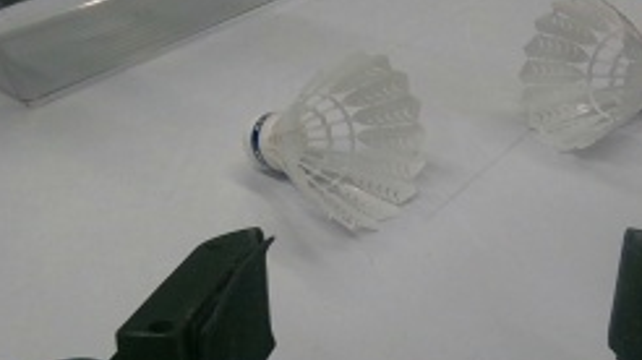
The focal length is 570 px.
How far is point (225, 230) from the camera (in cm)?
22.7
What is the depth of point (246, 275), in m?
0.086
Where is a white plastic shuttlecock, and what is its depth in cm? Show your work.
Pixel: (598, 74)
Opposite edges: (570, 2), (626, 119)
Span in pixels = sqrt((626 - 570)^2 + (119 - 2)^2) = 130 px
Physical span: about 5.4 cm
Distance from the camera = focal length * physical span / span in pixels = 570 * 5.4 / 130 = 23.7 cm
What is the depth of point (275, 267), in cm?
20.8
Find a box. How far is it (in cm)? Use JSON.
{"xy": [45, 11], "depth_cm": 31.6}
